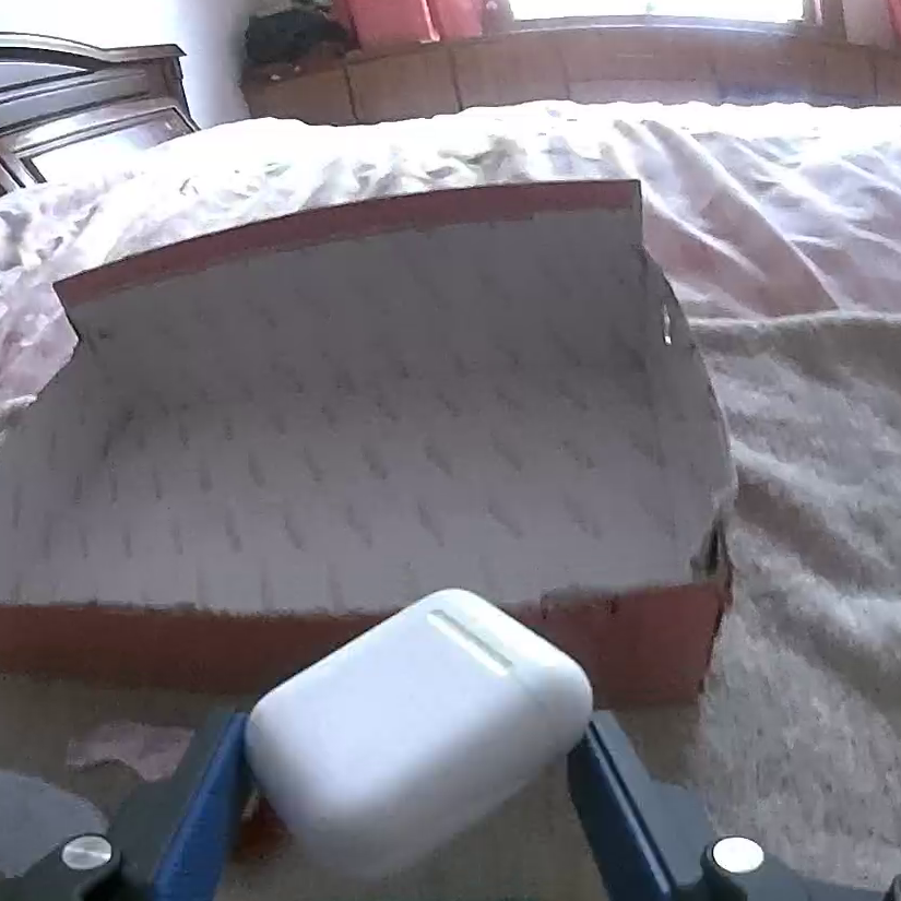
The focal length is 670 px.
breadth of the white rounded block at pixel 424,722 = 5.1 cm.
